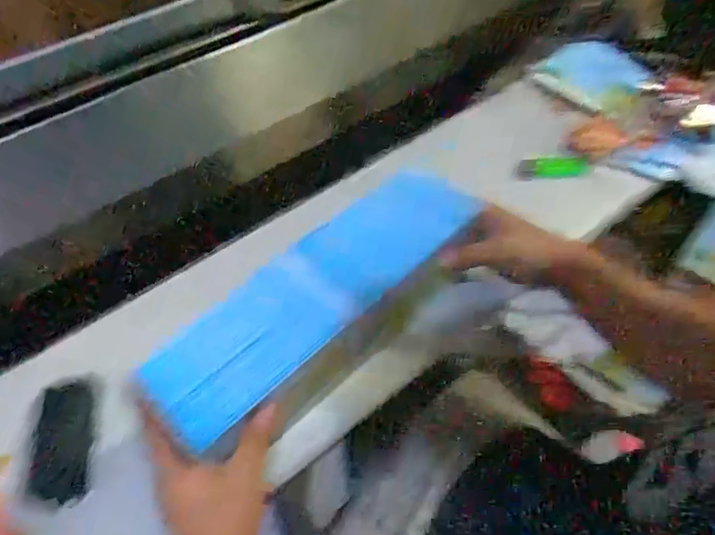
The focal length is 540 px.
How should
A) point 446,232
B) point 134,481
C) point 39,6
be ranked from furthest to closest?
point 39,6 > point 446,232 > point 134,481

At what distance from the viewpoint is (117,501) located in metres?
0.447

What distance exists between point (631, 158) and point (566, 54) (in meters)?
0.201

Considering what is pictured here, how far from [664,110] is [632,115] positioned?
42 millimetres

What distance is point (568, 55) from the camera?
0.781 m

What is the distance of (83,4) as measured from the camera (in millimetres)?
625

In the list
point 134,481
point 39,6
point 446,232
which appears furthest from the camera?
point 39,6

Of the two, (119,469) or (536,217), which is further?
(536,217)

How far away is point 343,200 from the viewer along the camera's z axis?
0.677 meters

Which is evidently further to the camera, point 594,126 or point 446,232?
point 594,126

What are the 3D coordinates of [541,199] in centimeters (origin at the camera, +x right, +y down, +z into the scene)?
(23.3, -8.6, 68.4)

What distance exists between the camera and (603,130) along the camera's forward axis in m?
0.705

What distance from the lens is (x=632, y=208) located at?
689mm

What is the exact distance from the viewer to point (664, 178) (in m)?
0.680

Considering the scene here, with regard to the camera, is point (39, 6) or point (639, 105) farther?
point (639, 105)

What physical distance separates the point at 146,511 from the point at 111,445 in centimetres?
6.5

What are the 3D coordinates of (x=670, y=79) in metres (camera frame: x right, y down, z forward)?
(0.421, -0.254, 0.730)

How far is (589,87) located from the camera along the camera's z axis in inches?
30.16

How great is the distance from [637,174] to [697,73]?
18.2cm

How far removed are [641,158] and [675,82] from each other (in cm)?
13.4

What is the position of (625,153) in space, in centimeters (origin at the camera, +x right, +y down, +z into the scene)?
(33.9, -14.5, 68.8)

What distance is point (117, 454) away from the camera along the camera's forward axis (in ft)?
1.510

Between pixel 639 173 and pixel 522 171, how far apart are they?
149mm
